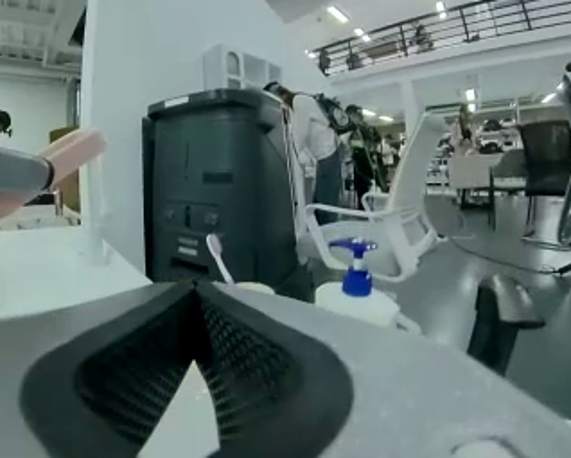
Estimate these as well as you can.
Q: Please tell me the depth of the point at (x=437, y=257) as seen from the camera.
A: 2137 mm.
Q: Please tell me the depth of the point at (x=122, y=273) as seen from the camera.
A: 561 mm.
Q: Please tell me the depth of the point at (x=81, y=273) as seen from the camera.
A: 535 mm.
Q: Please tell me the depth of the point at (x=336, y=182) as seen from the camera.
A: 2005 mm.
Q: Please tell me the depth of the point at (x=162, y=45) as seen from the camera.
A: 1723 mm.
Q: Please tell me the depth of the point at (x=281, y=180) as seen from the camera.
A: 1086 mm.
